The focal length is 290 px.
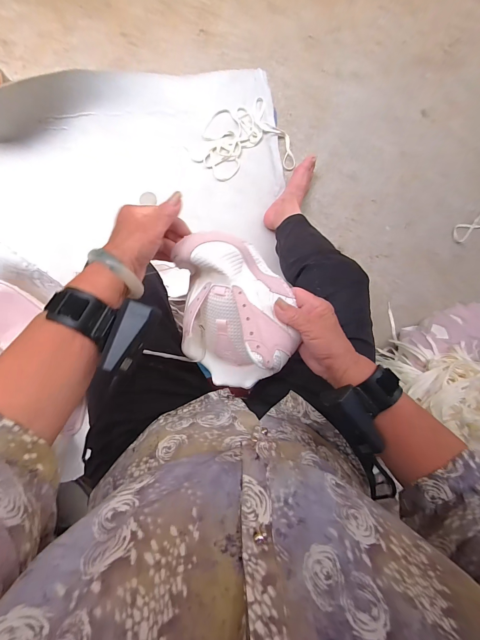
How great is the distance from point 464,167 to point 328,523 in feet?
3.552

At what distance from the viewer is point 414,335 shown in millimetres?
716

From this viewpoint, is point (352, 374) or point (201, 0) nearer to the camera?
point (352, 374)

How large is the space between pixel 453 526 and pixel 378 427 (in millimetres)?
93

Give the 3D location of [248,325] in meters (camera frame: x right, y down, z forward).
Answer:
(0.010, 0.007, 0.323)

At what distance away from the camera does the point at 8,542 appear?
174mm

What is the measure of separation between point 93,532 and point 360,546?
0.174m

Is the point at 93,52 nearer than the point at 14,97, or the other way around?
the point at 14,97

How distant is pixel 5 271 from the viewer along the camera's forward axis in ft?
1.140

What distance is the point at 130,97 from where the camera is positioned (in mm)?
746

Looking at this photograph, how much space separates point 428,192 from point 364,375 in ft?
2.601

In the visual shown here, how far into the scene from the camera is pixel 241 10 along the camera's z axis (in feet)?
2.630

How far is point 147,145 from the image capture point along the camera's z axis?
79.2cm

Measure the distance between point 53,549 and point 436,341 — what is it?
794 mm

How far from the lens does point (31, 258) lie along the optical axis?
0.881m

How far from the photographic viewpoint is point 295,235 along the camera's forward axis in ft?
2.022

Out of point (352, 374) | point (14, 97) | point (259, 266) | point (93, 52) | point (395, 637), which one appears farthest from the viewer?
point (93, 52)

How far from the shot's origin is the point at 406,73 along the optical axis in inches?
31.49

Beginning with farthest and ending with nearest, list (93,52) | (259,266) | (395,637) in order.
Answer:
1. (93,52)
2. (259,266)
3. (395,637)

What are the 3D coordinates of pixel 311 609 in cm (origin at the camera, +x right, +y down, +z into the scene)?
(3.9, 15.7, 15.5)

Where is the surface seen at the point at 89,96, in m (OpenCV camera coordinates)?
(-0.384, -0.570, 0.731)

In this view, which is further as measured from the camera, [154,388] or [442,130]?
[442,130]

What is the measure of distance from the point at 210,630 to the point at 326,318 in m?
0.268
